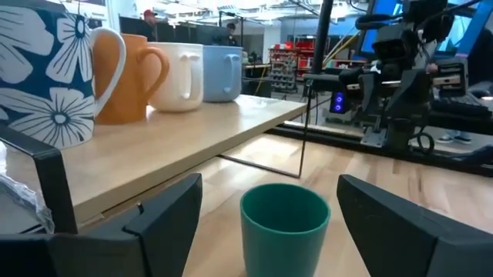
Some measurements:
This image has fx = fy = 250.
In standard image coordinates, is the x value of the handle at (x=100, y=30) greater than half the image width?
no

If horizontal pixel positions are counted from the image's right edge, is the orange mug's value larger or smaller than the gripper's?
larger

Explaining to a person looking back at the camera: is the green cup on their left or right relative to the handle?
left

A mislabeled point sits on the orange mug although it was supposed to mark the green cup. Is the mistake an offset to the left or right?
left

